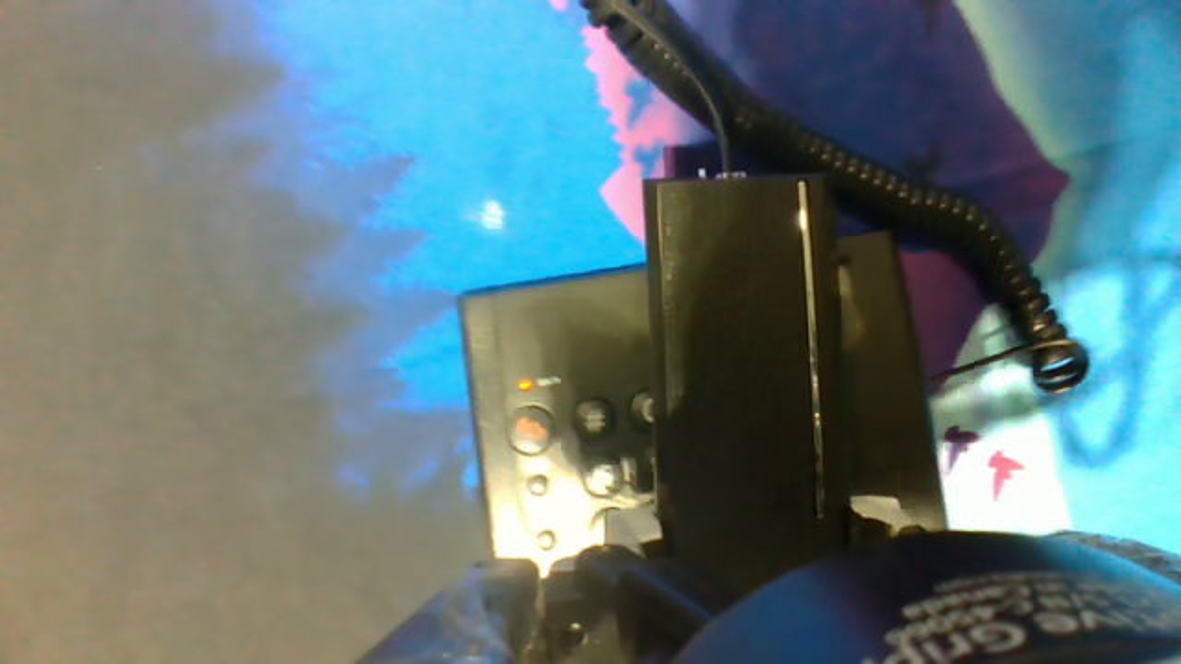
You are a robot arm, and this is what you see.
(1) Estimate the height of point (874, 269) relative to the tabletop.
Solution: approximately 19 mm
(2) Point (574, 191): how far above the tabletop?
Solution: approximately 0 mm
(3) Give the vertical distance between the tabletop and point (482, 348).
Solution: approximately 19 mm
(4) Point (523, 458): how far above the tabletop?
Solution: approximately 31 mm
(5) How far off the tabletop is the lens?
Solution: approximately 284 mm
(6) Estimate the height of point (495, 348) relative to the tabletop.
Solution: approximately 19 mm
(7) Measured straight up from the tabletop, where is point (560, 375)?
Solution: approximately 24 mm
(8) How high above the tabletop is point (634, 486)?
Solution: approximately 34 mm
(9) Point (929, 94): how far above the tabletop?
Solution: approximately 0 mm
